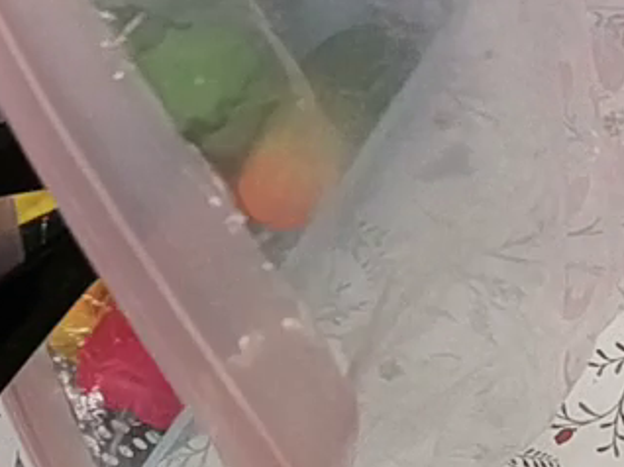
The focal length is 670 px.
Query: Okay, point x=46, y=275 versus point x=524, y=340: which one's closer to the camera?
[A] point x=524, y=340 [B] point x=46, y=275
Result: [B] point x=46, y=275
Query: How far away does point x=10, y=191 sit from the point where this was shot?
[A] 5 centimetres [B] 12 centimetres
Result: [B] 12 centimetres
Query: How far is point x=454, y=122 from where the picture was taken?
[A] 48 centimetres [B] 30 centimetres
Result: [B] 30 centimetres
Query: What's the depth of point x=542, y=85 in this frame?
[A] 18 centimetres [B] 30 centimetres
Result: [B] 30 centimetres
